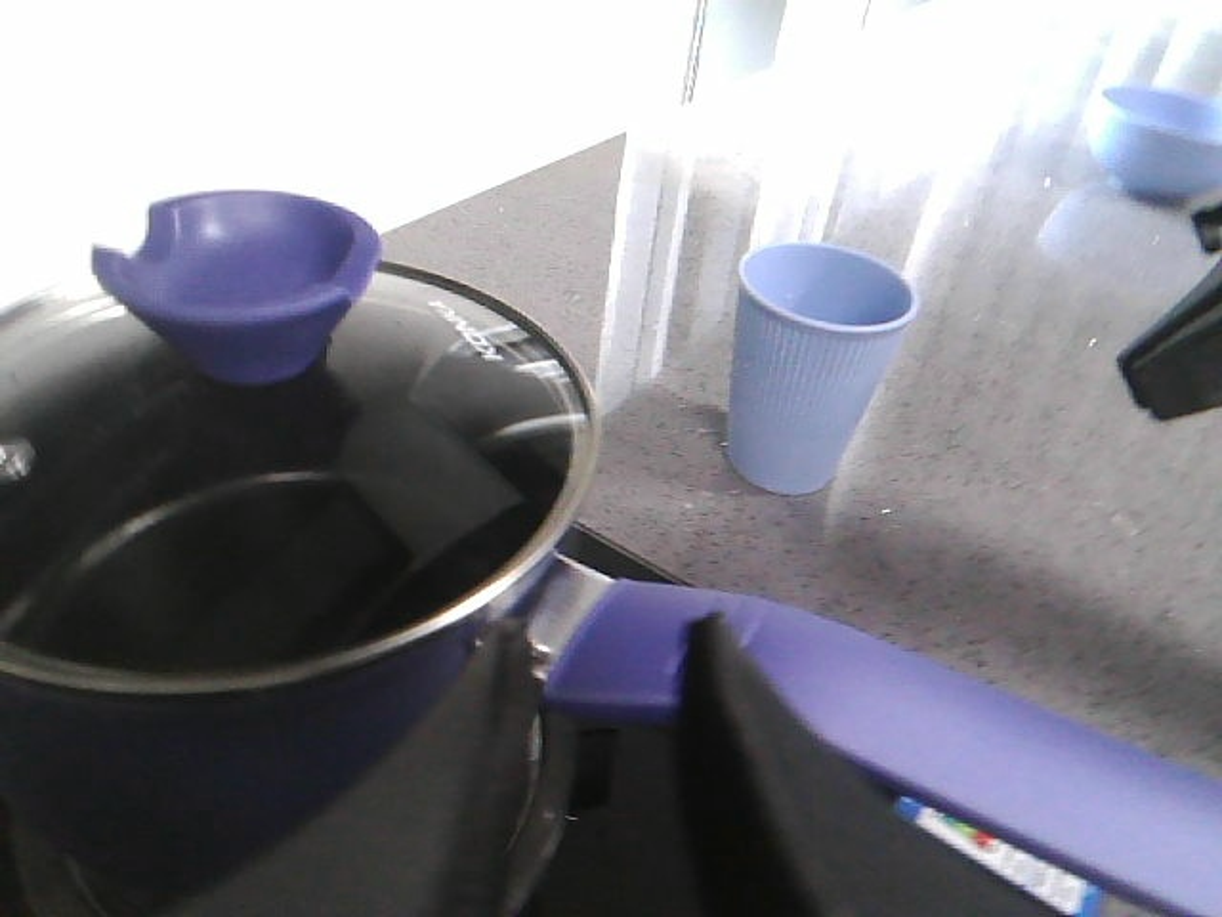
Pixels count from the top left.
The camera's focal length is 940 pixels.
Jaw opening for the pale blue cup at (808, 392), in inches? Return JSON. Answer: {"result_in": 2.6}
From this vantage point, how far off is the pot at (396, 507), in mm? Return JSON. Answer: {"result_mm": 225}
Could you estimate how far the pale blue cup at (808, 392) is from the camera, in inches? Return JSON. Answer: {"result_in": 16.4}
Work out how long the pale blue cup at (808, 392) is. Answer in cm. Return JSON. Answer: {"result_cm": 12.0}
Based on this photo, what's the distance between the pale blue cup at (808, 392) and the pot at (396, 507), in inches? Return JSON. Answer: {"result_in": 9.4}
